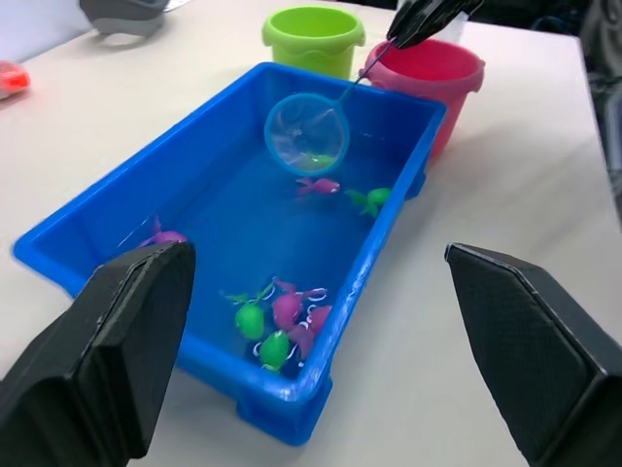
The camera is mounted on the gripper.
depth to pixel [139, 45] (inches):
26
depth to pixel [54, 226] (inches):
9
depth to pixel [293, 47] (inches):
16
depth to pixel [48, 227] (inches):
9
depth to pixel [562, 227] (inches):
14
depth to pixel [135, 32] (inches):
24
